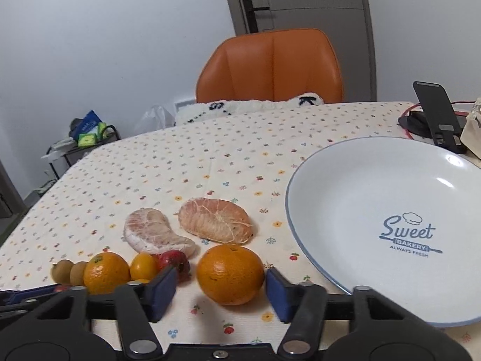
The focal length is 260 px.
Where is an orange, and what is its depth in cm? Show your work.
Location: (231, 274)
Edges: (230, 244), (230, 305)
Size in the image = 305 - 244 = 61 px
Physical size: about 3.8 cm
Distance from the camera = focal length * physical size / size in the image = 260 * 3.8 / 61 = 16.2 cm
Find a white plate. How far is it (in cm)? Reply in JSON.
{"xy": [359, 192], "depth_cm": 21.2}
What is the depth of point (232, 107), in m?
0.716
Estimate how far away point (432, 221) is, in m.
0.165
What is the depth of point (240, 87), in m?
0.770
